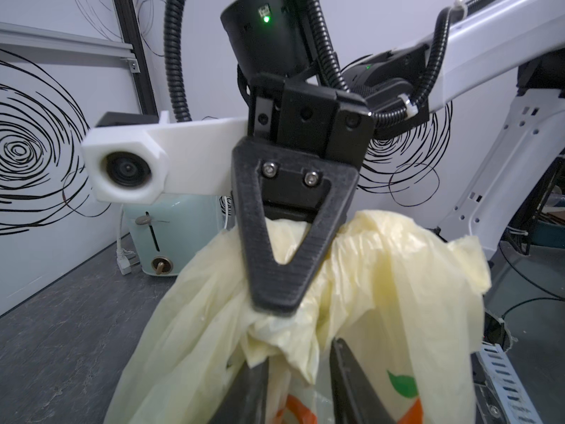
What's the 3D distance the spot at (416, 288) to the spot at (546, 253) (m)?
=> about 0.743 meters
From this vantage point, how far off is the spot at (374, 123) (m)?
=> about 0.113 meters
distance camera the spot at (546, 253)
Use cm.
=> about 52.9 centimeters
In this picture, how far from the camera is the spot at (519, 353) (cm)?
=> about 33.7 centimeters
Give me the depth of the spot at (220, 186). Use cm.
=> about 15.4 centimeters
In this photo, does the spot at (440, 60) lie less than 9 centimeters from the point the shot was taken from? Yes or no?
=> no
